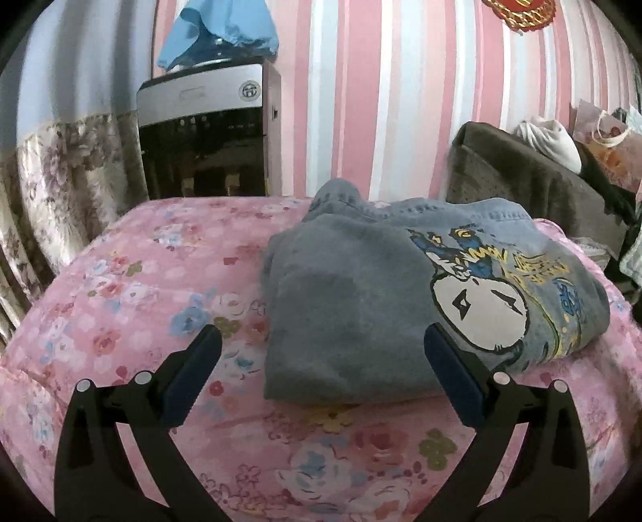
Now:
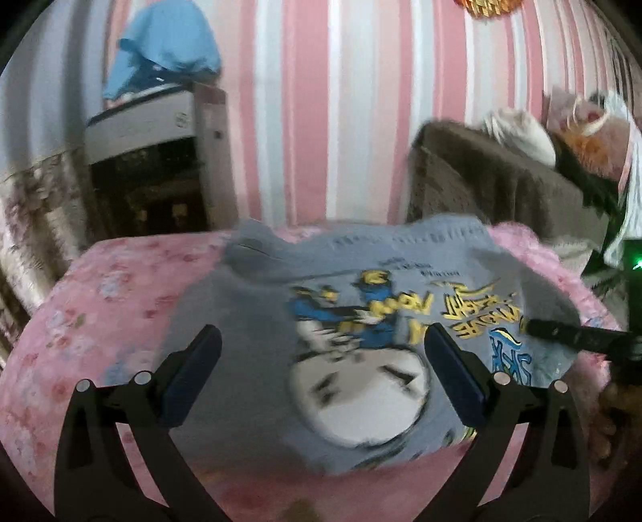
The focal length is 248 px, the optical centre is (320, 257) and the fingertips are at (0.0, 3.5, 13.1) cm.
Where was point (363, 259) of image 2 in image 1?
[444, 222]
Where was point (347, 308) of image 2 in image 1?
[453, 249]
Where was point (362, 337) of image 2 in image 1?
[472, 269]
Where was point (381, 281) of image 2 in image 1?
[470, 236]
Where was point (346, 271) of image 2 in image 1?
[436, 227]
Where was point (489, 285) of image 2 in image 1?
[540, 255]
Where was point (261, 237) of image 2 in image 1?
[352, 195]
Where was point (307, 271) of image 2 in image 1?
[399, 227]
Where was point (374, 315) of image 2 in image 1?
[473, 256]
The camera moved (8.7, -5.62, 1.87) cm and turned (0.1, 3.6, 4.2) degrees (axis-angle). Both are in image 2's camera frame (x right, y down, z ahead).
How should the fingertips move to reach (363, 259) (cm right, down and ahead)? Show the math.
Match in image 1: (444, 222)
Lens distortion: too large to triangulate
Depth ≈ 26.8 cm
Right of the camera = (x - centre x) * depth / focal length = (363 - 320) * 26.8 / 248 = 4.6 cm
Down from the camera = (y - centre y) * depth / focal length = (259 - 257) * 26.8 / 248 = 0.2 cm
From the fingertips = (right, down, depth) - fingertips = (4.6, 0.2, 26.8) - (0.0, 3.5, 13.1) = (4.6, -3.3, 13.7) cm
Between the fingers? no
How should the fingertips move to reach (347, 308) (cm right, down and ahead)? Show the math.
Match in image 1: (453, 249)
Lens distortion: too large to triangulate
Depth ≈ 19.5 cm
Right of the camera = (x - centre x) * depth / focal length = (347 - 320) * 19.5 / 248 = 2.1 cm
Down from the camera = (y - centre y) * depth / focal length = (308 - 257) * 19.5 / 248 = 4.0 cm
From the fingertips = (right, down, depth) - fingertips = (2.1, 4.0, 19.5) - (0.0, 3.5, 13.1) = (2.1, 0.5, 6.4) cm
Between the fingers? no
